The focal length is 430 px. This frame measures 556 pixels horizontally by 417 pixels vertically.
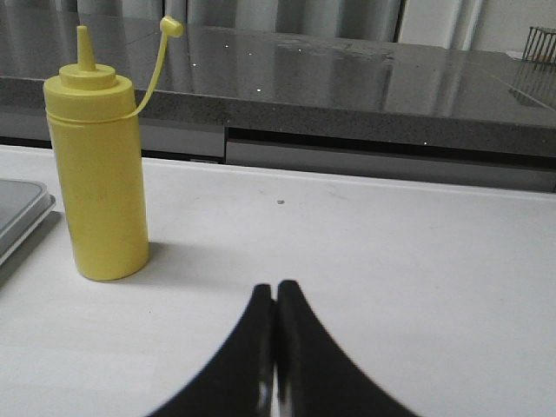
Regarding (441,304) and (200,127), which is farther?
(200,127)

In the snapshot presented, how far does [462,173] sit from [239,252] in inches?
13.81

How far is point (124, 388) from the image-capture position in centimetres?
28.3

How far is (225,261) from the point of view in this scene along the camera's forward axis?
0.408 meters

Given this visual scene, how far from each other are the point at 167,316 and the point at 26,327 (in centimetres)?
10.1

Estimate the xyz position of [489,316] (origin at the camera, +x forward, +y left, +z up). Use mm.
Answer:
(369, -183, -101)

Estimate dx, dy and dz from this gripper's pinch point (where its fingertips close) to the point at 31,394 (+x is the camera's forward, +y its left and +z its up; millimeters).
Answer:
(157, 158, -93)

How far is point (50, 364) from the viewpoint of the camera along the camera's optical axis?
0.294 meters

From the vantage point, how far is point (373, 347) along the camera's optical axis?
12.96 inches

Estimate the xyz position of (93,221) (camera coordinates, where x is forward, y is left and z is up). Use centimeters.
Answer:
(33.7, 14.3, -1.8)

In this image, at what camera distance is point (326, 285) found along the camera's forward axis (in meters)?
0.388

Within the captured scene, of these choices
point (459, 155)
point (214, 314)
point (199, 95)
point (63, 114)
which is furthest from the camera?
point (459, 155)

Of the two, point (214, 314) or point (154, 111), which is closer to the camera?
point (214, 314)

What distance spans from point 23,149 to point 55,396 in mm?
422

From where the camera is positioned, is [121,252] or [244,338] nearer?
[244,338]

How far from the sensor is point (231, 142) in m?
0.591

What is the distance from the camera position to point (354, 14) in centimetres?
108.3

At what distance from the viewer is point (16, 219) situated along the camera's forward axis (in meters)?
0.377

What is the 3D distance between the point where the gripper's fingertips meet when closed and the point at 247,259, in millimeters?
300

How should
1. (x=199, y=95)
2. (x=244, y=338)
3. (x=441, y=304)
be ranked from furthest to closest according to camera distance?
(x=199, y=95) → (x=441, y=304) → (x=244, y=338)

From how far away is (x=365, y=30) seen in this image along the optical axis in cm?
109.9

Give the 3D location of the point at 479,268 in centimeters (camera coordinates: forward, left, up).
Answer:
(42.7, -20.2, -7.0)

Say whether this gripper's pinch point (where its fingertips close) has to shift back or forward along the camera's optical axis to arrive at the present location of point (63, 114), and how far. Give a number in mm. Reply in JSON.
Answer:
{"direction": "forward", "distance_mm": 179}

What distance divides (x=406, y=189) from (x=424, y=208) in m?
0.047

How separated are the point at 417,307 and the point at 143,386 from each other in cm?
22.9

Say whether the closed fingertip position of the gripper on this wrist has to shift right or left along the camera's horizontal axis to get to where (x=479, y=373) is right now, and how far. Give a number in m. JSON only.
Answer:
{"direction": "right", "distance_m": 0.146}

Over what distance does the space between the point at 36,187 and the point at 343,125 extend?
357 millimetres
